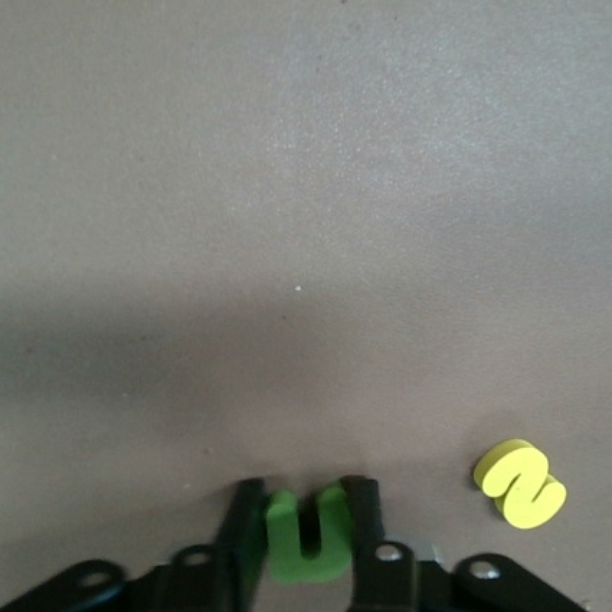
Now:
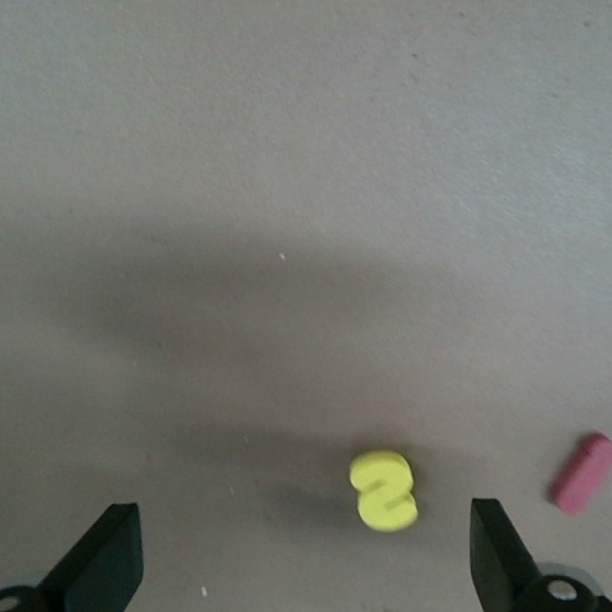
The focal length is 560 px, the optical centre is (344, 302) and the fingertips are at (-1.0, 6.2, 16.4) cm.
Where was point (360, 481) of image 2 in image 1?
[494, 486]
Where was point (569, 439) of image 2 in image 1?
out of view
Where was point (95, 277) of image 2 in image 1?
[95, 411]
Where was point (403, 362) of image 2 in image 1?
[478, 339]
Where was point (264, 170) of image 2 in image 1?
[233, 202]
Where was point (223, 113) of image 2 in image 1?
[158, 158]
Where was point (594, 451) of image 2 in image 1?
out of view
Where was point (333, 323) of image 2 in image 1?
[387, 335]
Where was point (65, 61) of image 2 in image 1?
out of view
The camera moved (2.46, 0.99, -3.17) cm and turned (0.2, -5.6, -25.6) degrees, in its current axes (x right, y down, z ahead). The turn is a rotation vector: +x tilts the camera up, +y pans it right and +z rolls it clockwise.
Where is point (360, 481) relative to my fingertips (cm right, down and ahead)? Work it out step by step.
Same point in image 1: (494, 486)
Lens distortion: small
Corrected for the turn = (494, 486) rotated by (-0.2, 5.6, 25.6) degrees = (454, 553)
Shift in x = 454 − 360 = 94 px
Pixels from centre = 454 − 344 = 110 px
Depth = (focal length × move right − pixels from centre × move ahead) ÷ shift = (560 × 2.46 − 110 × (-3.17)) ÷ 94 = (1377.6 − (-348.7)) ÷ 94 = 1726.3 ÷ 94 = 18.4 cm
Right of the camera = (x − centre x) × depth ÷ focal length = (360 − 344) × 18.4 ÷ 560 = 0.5 cm
Down from the camera = (y − centre y) × depth ÷ focal length = (481 − 302) × 18.4 ÷ 560 = 5.9 cm
From the fingertips = (right, down, depth) − fingertips = (0.5, 5.9, 18.4) − (-1.0, 6.2, 16.4) = (1.5, -0.3, 2.0) cm
Between the fingers? no
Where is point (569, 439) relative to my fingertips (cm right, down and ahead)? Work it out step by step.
Same point in image 1: out of view, so can't triangulate
Depth by eye ≈ 18.7 cm
Right of the camera = (x − centre x) × depth ÷ focal length = (569 − 344) × 18.7 ÷ 560 = 7.5 cm
Down from the camera = (y − centre y) × depth ÷ focal length = (439 − 302) × 18.7 ÷ 560 = 4.6 cm
From the fingertips = (right, down, depth) − fingertips = (7.5, 4.6, 18.7) − (-1.0, 6.2, 16.4) = (8.5, -1.6, 2.3) cm
Between the fingers? no
